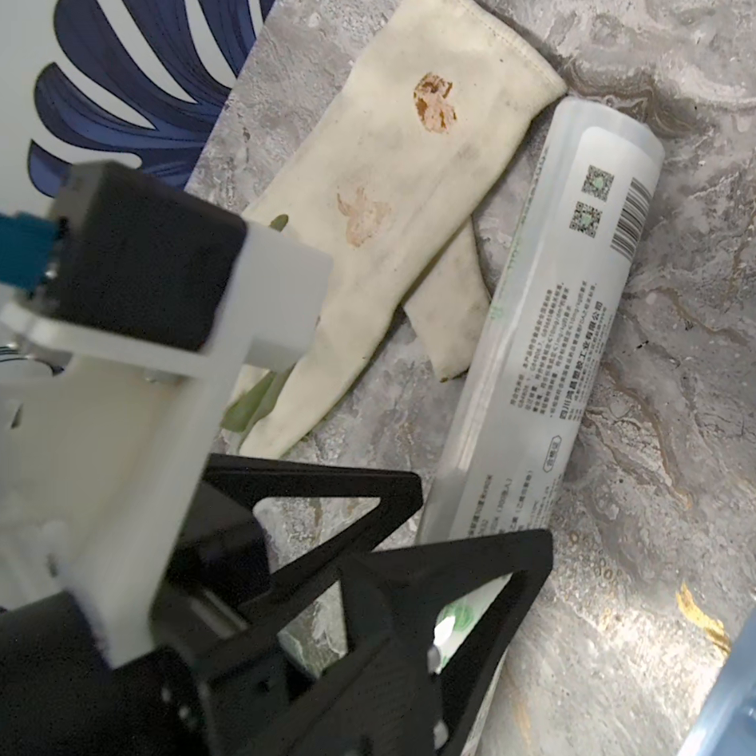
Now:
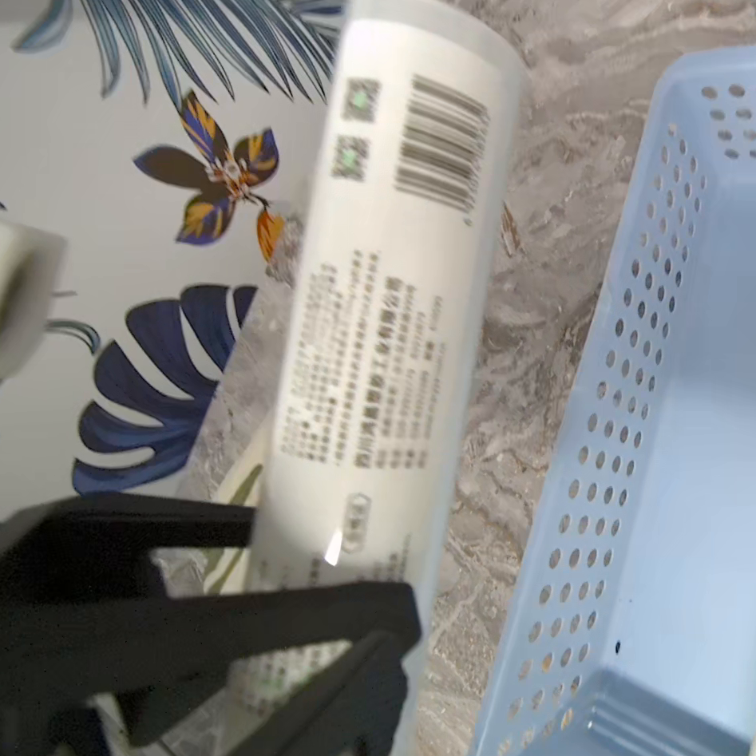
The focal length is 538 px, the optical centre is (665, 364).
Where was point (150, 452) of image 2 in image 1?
[136, 161]
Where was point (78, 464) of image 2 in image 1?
[35, 148]
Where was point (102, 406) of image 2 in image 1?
[70, 78]
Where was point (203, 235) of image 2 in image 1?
out of view
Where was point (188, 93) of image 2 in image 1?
out of view
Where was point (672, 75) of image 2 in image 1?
out of view
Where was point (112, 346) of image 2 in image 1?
out of view
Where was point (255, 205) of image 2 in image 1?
out of view
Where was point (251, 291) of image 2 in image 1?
out of view
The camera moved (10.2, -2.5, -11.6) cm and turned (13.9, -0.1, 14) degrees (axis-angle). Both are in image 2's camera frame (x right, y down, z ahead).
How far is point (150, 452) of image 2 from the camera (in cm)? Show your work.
Same point in image 1: (136, 161)
Lens distortion: small, but non-square pixels can throw off triangulation
Depth by eye ≈ 51.4 cm
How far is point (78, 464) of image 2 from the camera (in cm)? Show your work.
Same point in image 1: (35, 148)
Lens distortion: small, but non-square pixels can throw off triangulation
Depth by eye ≈ 47.7 cm
